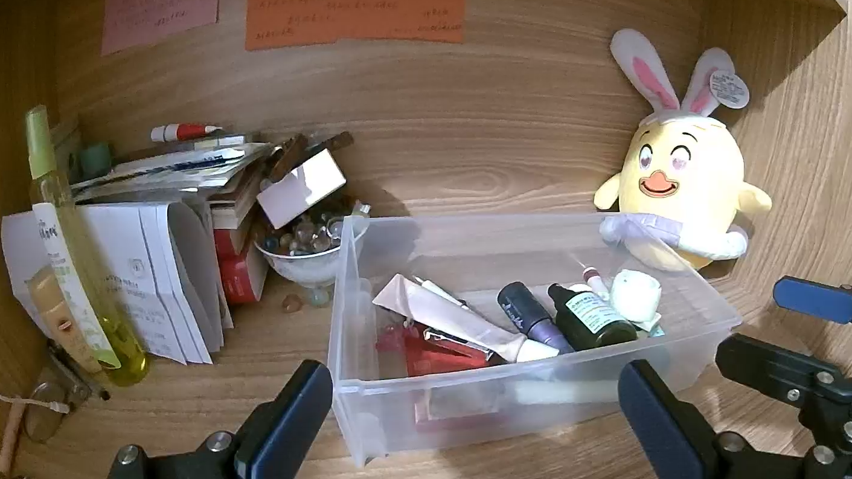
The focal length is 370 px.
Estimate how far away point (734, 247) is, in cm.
30.0
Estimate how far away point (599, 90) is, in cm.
37.9
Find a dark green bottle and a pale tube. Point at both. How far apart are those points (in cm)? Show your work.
Dark green bottle: pixel (588, 322), depth ≈ 24.4 cm
Pale tube: pixel (403, 297), depth ≈ 27.8 cm
Difference across the image ≈ 13.3 cm
Depth difference = 27.8 − 24.4 = 3.4 cm
Distance = √(difference across the image² + depth difference²) = √(13.3² + 3.4²) = 13.7 cm
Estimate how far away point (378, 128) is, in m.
0.338
